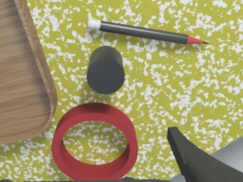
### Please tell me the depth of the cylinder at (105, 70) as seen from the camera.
22.7 cm

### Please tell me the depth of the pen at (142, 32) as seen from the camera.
24.8 cm

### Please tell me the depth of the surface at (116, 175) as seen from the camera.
29.8 cm

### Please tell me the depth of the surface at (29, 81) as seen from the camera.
26.9 cm

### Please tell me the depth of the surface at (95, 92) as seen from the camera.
28.1 cm

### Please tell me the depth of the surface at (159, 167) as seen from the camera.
32.6 cm

